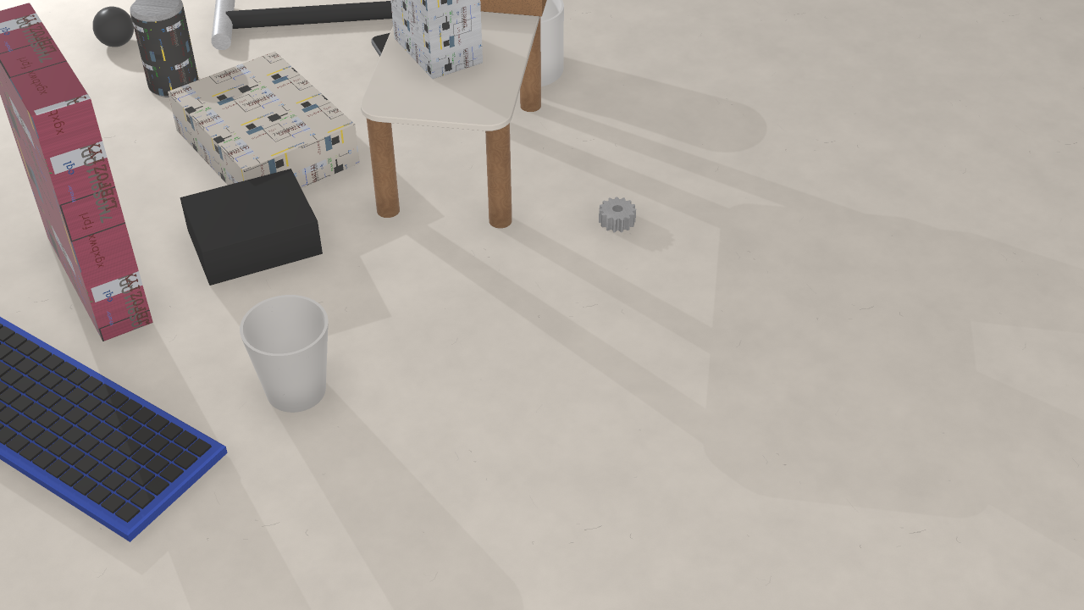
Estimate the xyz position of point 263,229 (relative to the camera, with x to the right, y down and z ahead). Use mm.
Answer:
(-310, -84, 1515)

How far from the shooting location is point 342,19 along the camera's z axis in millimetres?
1908

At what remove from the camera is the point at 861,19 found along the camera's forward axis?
192.1 centimetres

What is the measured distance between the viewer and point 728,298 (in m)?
1.504

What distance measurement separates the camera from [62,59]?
4.344 feet

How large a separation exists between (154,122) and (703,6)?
78.0 centimetres

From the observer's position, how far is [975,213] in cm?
160.9

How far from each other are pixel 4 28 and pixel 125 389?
38.2cm

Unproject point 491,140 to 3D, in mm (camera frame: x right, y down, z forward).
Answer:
(-56, -182, 1508)

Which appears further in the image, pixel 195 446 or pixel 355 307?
pixel 355 307

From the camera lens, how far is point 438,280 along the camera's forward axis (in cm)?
152.8

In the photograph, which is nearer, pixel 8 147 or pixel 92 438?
pixel 92 438

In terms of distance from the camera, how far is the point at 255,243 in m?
1.510

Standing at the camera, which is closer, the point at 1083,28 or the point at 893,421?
the point at 893,421

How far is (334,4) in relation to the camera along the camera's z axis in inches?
75.08

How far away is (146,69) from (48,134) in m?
0.513

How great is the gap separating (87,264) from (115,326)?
93 mm
